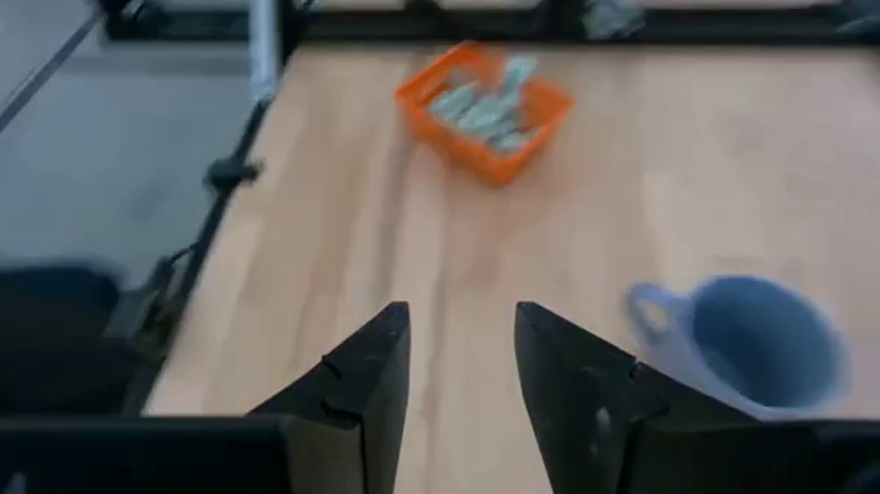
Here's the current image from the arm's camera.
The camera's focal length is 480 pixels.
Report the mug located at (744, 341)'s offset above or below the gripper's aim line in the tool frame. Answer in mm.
Shift 119 millimetres down.
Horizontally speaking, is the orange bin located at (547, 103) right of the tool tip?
yes
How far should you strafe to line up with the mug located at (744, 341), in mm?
Roughly 211 millimetres right.
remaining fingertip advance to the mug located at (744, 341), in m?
About 0.177 metres, forward only.
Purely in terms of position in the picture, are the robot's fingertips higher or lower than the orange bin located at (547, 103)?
In the picture, the robot's fingertips appear lower than the orange bin located at (547, 103).
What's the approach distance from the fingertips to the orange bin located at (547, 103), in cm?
40.6 centimetres.
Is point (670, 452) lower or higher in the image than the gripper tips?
Point (670, 452) is lower in the image.
